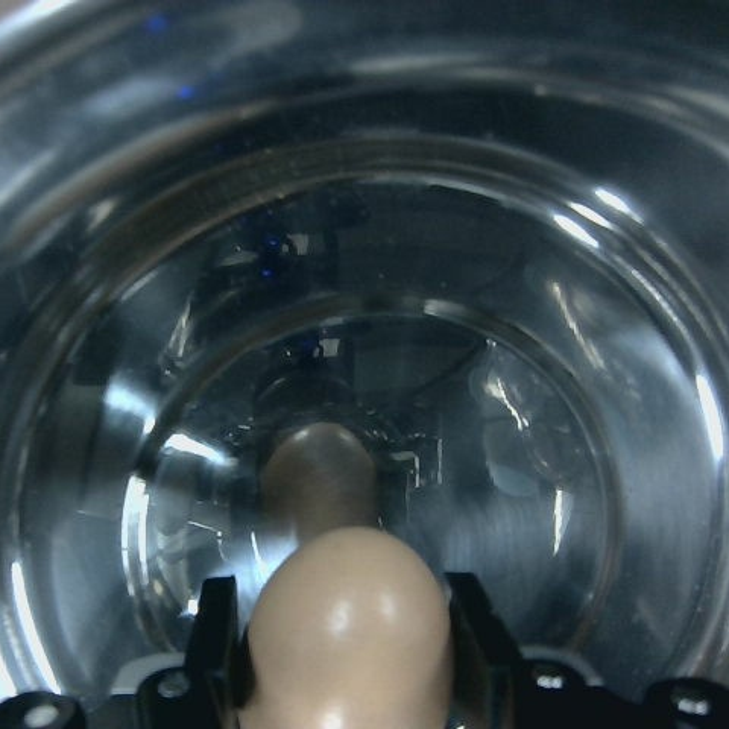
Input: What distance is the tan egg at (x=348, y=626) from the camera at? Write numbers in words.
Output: thirteen centimetres
